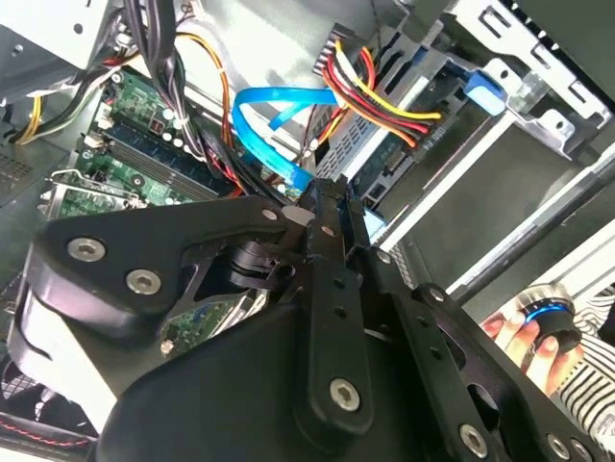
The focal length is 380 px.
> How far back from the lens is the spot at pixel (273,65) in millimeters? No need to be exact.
292 mm
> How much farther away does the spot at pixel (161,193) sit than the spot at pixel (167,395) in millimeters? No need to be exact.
276 mm
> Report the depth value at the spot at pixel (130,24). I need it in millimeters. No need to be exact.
185 mm
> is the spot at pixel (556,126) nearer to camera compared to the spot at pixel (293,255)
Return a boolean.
false
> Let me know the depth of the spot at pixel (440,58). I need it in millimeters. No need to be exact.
162 mm
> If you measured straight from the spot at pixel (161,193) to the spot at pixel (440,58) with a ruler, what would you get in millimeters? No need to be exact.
254 mm
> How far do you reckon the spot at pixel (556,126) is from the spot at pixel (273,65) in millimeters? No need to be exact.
203 mm
